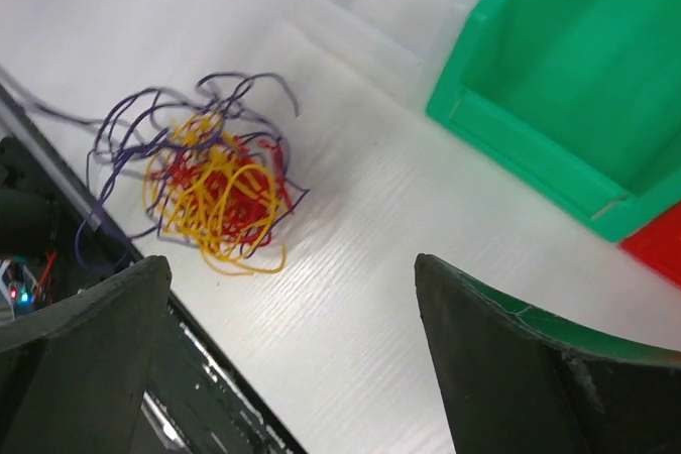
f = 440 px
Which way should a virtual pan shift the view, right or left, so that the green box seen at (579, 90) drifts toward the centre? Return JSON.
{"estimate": "right"}
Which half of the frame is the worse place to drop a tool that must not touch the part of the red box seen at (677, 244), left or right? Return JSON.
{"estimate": "right"}
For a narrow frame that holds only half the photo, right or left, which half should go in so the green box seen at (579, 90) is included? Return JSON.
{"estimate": "right"}
